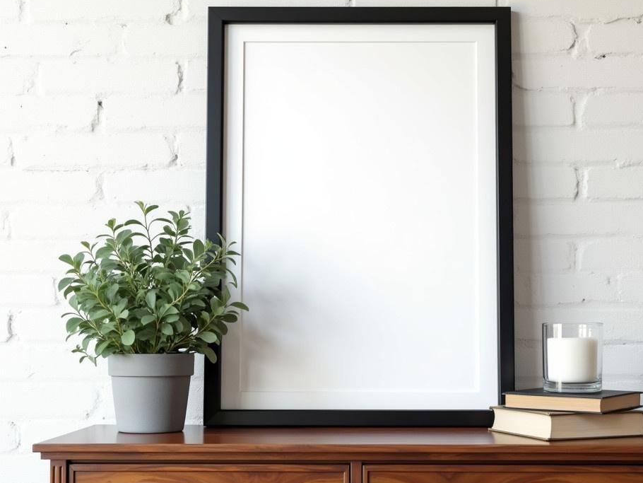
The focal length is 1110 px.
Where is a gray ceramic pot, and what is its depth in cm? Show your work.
Pixel: (150, 391)
Edges: (131, 433), (167, 354)
Size in pixels = sqrt((167 - 131)**2 + (433 - 354)**2) = 87 px
Actual size ~ 12.0 cm
Depth = focal length * actual size / size in pixels = 1110 * 12.0 / 87 = 153.1 cm
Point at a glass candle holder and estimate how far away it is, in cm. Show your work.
Pixel: (572, 357)
Edges: (570, 323), (574, 392)
Size in pixels = sqrt((574 - 570)**2 + (392 - 323)**2) = 69 px
Actual size ~ 9.6 cm
Depth = focal length * actual size / size in pixels = 1110 * 9.6 / 69 = 154.4 cm
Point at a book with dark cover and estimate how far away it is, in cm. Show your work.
Pixel: (573, 401)
Edges: (505, 399), (639, 402)
Size in pixels = sqrt((639 - 505)**2 + (402 - 399)**2) = 134 px
Actual size ~ 18.5 cm
Depth = focal length * actual size / size in pixels = 1110 * 18.5 / 134 = 153.2 cm
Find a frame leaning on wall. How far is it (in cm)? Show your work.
Pixel: (233, 230)
Edges: (345, 8), (384, 424)
Size in pixels = sqrt((384 - 345)**2 + (424 - 8)**2) = 418 px
Actual size ~ 64.6 cm
Depth = focal length * actual size / size in pixels = 1110 * 64.6 / 418 = 171.5 cm
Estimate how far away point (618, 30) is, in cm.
174.3
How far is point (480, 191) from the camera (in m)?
1.713
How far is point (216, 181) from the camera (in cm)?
170.4
